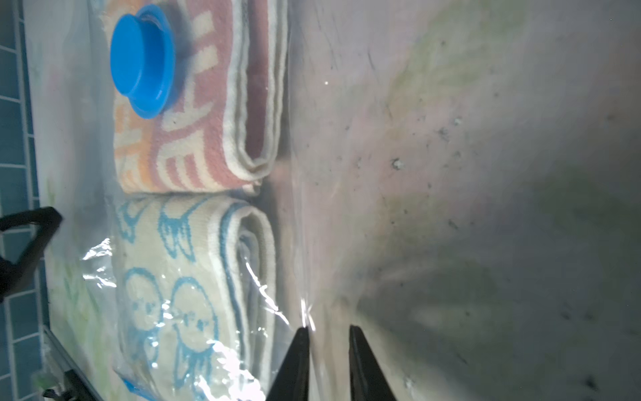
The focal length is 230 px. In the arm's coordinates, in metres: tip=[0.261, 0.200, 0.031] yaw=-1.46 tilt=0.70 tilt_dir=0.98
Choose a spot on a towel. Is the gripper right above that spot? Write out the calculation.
Towel: at (194, 255)
Spot straight below the gripper: (346, 316)
Offset right in the picture ≈ -0.068 m
Offset up in the picture ≈ 0.027 m
Picture right, in the arm's axes = (cos(yaw), sin(yaw)) = (cos(-1.46), sin(-1.46)) = (0.111, -0.994)
Picture up, in the arm's axes = (-sin(yaw), cos(yaw)) = (0.994, 0.111)
Move = offset right × picture right + offset up × picture up = -0.068 × (0.111, -0.994) + 0.027 × (0.994, 0.111) = (0.019, 0.071) m
New position = tip + move = (0.261, 0.200) + (0.019, 0.071) = (0.280, 0.271) m
Distance to move = √(0.019² + 0.071²) = 0.073 m
Lined up (within 0.02 m)? 0.073 ≥ 0.02, so no
